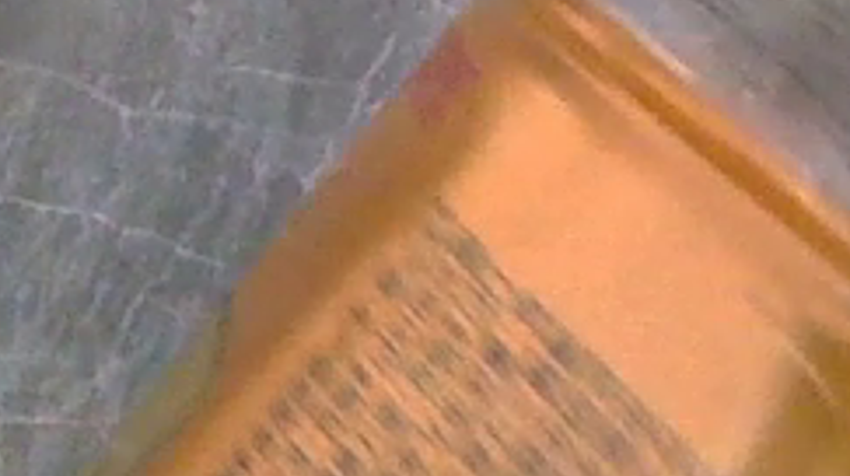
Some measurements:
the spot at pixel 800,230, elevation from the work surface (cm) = 6.3
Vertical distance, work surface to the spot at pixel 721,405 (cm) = 6.5
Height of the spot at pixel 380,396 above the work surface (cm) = 6.4
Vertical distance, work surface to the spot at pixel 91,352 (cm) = 0.0
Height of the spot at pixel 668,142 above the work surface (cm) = 6.2
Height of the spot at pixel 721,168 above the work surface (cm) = 6.2
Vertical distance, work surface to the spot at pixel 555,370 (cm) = 6.4
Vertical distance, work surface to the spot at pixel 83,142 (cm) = 0.0
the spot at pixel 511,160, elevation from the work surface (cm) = 6.2
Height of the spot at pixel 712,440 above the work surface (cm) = 6.5
